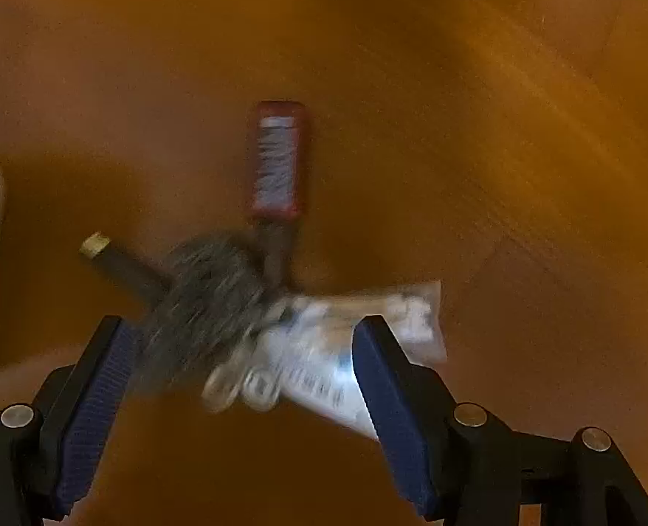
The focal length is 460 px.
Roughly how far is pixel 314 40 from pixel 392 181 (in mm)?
110

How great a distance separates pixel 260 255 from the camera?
0.302 meters

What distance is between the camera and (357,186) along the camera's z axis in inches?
11.73

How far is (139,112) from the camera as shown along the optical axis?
11.80 inches

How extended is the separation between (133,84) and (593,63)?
0.352m

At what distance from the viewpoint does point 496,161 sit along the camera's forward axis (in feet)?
0.953

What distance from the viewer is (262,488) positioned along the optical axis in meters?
0.326

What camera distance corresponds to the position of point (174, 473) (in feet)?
1.081

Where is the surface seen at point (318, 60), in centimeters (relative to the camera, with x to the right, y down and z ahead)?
(0.0, -13.7, 28.9)

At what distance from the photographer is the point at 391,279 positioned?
11.95 inches

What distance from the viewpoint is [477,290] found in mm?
301

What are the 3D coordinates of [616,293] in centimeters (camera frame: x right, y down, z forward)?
(22.5, 3.0, 29.5)

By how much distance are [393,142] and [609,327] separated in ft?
0.720

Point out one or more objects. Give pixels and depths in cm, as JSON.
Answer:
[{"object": "red-brown bar wrapper", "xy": [279, 164], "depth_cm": 29.0}, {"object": "crumpled white wrapper", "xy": [334, 355], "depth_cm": 29.6}]

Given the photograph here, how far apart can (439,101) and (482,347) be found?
0.557 ft
